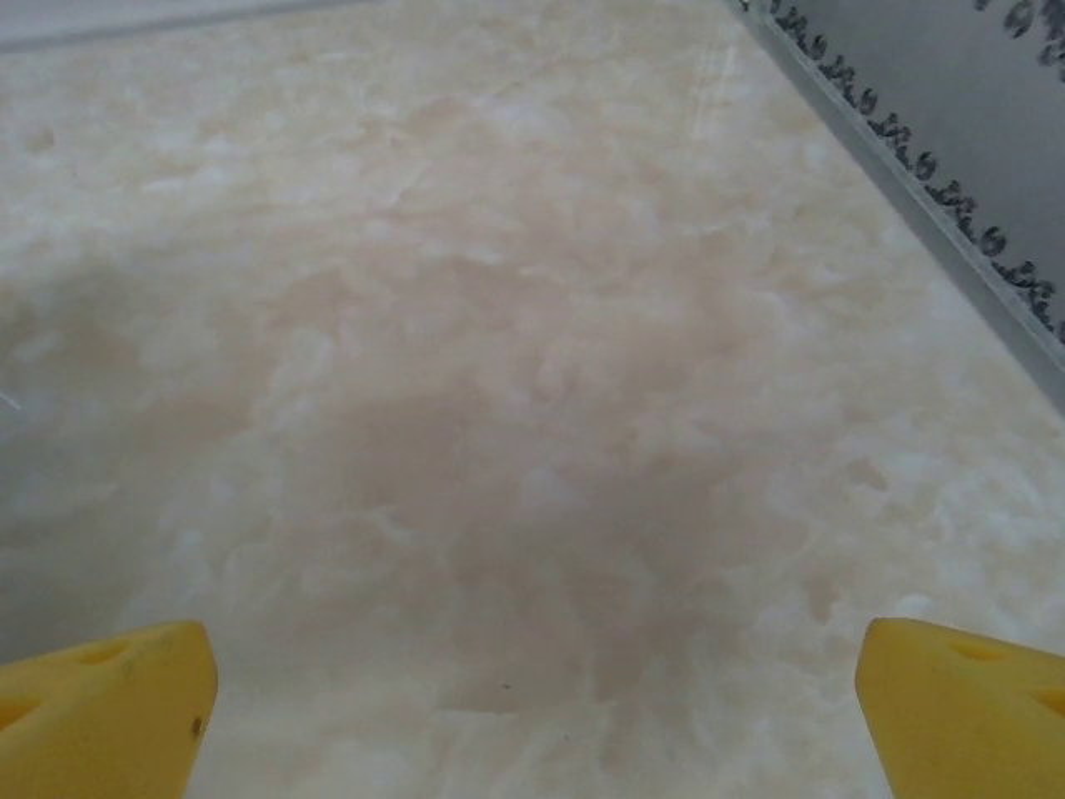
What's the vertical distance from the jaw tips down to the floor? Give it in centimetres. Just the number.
10.2

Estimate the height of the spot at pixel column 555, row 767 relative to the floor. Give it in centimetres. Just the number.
0.0

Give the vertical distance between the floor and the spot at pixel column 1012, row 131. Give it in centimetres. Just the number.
1.6

